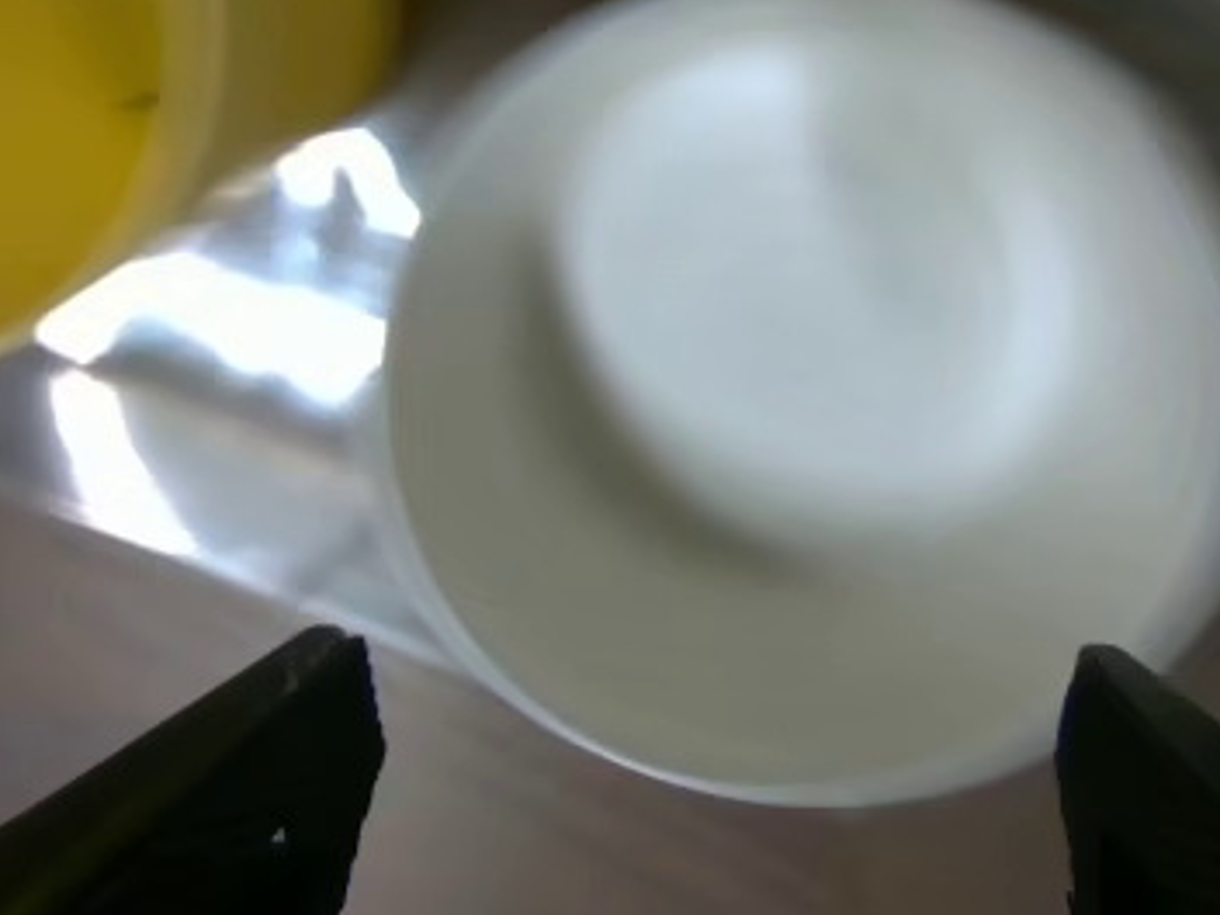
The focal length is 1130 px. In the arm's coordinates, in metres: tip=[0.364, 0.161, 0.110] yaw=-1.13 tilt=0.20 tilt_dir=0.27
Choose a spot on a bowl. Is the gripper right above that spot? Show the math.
Bowl: at (819, 376)
Going straight down, the gripper lands at: (684, 351)
Offset right in the image ≈ 0.026 m
Offset up in the image ≈ -0.003 m
Image right, in the arm's axes = (cos(yaw), sin(yaw)) = (cos(-1.13), sin(-1.13)) = (0.427, -0.904)
Image up, in the arm's axes = (-sin(yaw), cos(yaw)) = (0.904, 0.427)
Move = offset right * image right + offset up * image up = 0.026 * (0.427, -0.904) + (-0.003) * (0.904, 0.427) = (0.008, -0.025) m
Goal = tip + move = (0.364, 0.161) + (0.008, -0.025) = (0.372, 0.136) m
Length of the move = sqrt(0.008^2 + (-0.025)^2) = 0.026 m
Lined up (within 0.02 m)? 0.026 >= 0.02, so no
